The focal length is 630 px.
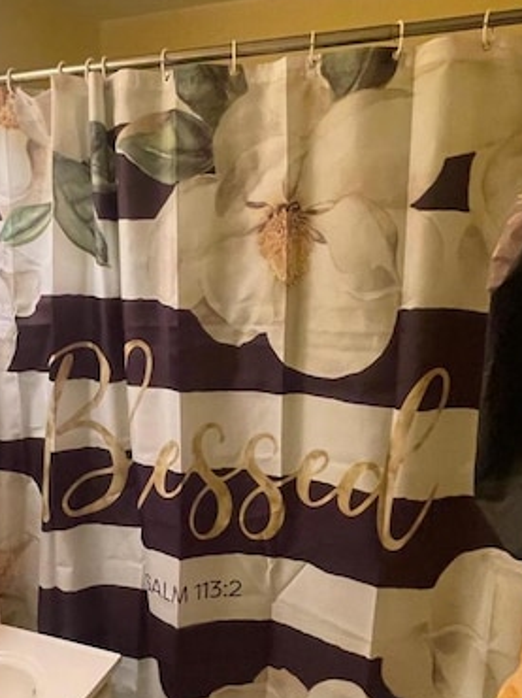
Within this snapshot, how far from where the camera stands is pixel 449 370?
1183 mm

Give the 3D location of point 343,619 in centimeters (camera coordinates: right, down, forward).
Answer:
(16, 55, 125)

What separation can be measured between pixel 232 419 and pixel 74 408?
364 mm

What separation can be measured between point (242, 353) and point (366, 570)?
49cm

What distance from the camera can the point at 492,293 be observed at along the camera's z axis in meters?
0.60

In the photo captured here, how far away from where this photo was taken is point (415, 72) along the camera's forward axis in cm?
119

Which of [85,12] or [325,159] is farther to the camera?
[85,12]

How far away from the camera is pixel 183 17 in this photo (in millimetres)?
1901

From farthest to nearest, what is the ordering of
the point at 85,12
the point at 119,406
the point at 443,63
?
1. the point at 85,12
2. the point at 119,406
3. the point at 443,63

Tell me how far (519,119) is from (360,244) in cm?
32

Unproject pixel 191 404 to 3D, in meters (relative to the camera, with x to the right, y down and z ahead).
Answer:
(-0.15, 0.12, 1.27)

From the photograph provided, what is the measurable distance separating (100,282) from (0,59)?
670 mm

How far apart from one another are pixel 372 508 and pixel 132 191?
0.78 meters

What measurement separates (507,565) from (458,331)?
1.43 feet

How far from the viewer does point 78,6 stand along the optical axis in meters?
1.84

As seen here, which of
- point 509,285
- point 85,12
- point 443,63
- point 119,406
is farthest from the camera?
point 85,12

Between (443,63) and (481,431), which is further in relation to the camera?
(443,63)

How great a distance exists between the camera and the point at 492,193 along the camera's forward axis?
1.18 m

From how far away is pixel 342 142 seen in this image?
1210 millimetres

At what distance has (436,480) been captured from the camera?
1.20m

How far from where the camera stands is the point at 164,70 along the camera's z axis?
128cm

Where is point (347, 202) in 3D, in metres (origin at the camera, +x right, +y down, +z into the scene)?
(0.15, -0.26, 1.21)

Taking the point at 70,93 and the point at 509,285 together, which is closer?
the point at 509,285
